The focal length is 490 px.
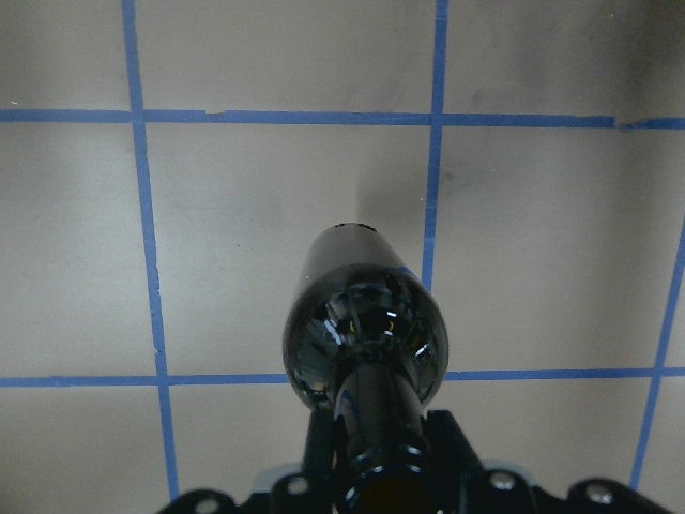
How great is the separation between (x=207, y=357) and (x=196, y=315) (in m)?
0.043

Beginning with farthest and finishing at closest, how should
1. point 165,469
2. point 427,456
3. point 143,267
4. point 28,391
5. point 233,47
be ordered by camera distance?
point 165,469, point 28,391, point 143,267, point 233,47, point 427,456

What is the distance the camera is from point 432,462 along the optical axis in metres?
0.124

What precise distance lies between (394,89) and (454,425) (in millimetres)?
319

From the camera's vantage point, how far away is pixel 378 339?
19.2cm

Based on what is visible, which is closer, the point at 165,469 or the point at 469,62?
the point at 469,62

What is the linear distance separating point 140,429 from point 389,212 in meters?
0.318

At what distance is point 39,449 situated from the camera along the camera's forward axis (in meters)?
0.480

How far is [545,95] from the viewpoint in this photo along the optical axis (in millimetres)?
411

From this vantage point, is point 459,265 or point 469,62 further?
point 459,265

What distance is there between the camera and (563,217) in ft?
1.449

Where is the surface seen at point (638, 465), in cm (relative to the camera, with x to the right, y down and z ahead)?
(30.7, 22.5, 52.2)

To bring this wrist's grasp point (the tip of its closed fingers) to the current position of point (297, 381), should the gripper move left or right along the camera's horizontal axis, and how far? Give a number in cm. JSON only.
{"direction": "left", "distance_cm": 3.3}

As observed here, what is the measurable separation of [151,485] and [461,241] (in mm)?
391

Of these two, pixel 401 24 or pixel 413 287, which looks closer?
pixel 413 287

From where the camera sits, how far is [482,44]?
398 mm

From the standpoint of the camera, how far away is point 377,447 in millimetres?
127

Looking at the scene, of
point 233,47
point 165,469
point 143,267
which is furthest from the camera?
point 165,469

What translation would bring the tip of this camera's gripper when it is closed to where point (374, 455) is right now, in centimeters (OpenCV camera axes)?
(-0.5, -1.0, -3.6)

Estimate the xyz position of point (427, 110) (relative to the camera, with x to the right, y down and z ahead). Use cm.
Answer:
(6.5, -11.8, 41.0)

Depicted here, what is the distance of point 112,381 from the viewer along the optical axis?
463mm

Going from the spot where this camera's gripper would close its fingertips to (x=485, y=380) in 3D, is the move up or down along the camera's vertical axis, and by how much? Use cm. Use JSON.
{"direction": "down", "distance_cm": 6.4}

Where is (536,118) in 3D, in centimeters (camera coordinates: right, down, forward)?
(15.8, -11.4, 41.6)

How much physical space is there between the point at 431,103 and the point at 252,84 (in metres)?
0.147

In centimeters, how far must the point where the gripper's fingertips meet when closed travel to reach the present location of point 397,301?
6.1

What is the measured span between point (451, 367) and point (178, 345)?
258mm

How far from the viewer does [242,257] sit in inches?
17.19
